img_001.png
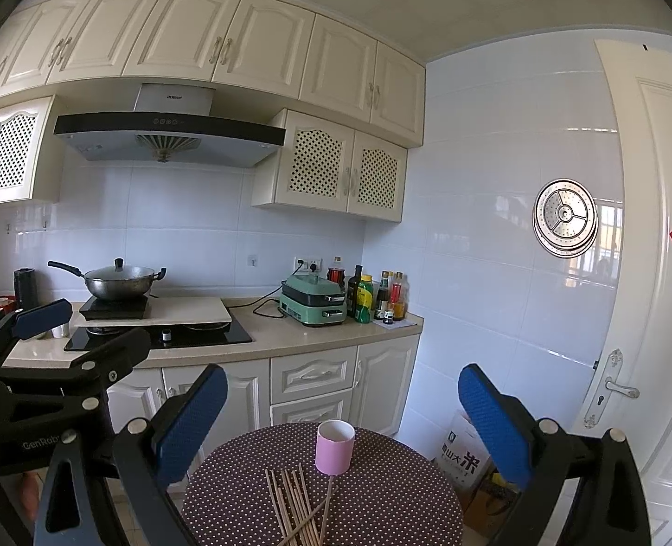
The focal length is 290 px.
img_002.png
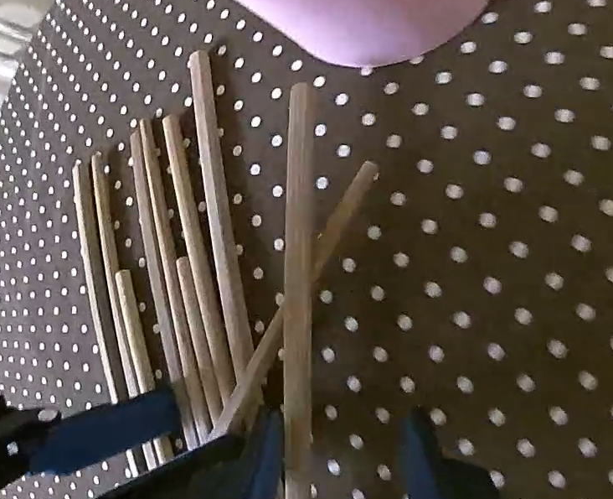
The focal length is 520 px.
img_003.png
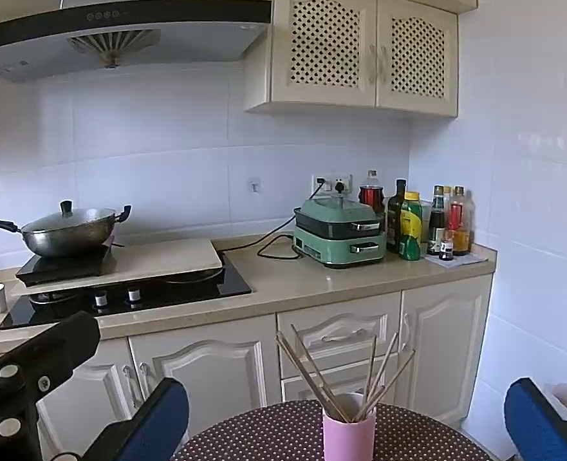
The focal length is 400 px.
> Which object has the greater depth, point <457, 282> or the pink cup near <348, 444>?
point <457, 282>
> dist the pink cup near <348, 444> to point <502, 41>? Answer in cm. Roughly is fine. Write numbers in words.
one hundred thirty-four centimetres
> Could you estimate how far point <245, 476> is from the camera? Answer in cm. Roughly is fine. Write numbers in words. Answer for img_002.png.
nine centimetres
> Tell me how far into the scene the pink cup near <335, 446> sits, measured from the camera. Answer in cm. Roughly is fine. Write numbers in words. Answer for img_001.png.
fifty centimetres
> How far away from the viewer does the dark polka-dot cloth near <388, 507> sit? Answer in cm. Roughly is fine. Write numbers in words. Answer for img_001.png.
forty-two centimetres
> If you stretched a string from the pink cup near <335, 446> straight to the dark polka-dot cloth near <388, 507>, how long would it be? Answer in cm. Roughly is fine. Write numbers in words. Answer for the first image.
eighteen centimetres
